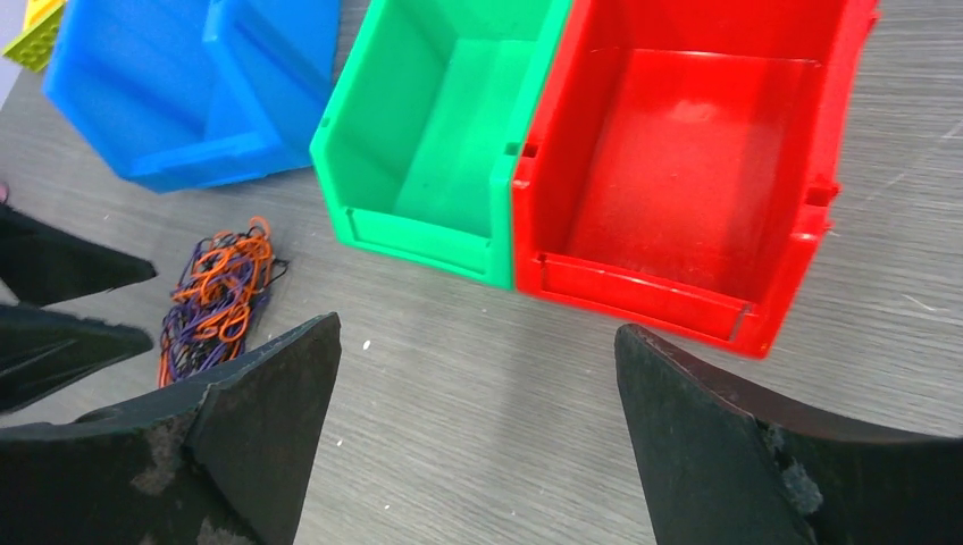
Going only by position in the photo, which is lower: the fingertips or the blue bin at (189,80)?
The fingertips are lower in the photo.
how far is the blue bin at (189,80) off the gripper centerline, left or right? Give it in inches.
9.7 in left, roughly.
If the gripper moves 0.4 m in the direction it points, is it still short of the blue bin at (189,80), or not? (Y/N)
N
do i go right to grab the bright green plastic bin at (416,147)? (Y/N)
N
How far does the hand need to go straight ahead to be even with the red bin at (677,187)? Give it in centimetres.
About 12.7 cm.
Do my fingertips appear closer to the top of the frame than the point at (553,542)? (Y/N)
Y.
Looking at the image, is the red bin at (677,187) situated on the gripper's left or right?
Right, that's it.
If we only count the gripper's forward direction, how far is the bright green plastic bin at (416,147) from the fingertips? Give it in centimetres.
Estimated 19.8 cm.
